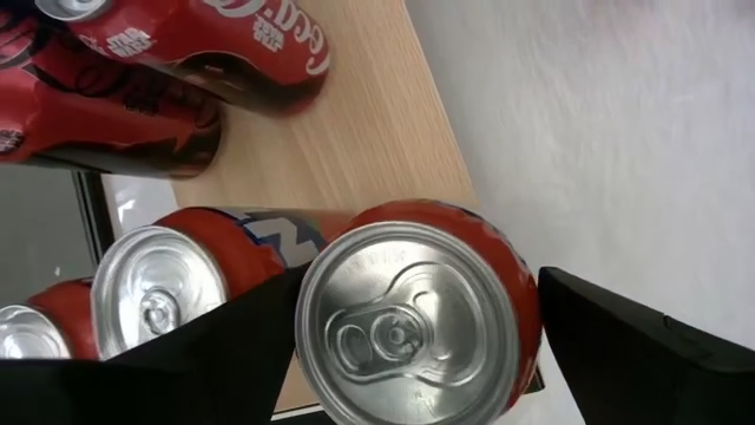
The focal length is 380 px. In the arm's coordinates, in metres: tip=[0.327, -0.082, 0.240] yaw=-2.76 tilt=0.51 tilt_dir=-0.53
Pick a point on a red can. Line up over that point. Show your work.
Red can: pixel (412, 318)
Going straight down, the gripper lands at: (416, 283)
Offset right in the picture ≈ 0.004 m
Offset up in the picture ≈ -0.005 m
Picture right, in the arm's axes = (cos(yaw), sin(yaw)) = (cos(-2.76), sin(-2.76)) = (-0.928, -0.372)
Picture up, in the arm's axes = (-sin(yaw), cos(yaw)) = (0.372, -0.928)
Move = offset right × picture right + offset up × picture up = 0.004 × (-0.928, -0.372) + (-0.005) × (0.372, -0.928) = (-0.006, 0.003) m
Target = tip + move = (0.327, -0.082) + (-0.006, 0.003) = (0.321, -0.079) m
Length of the move = √((-0.006)² + 0.003²) = 0.007 m
Lined up to begin with (within 0.02 m)? 0.007 < 0.02, so yes
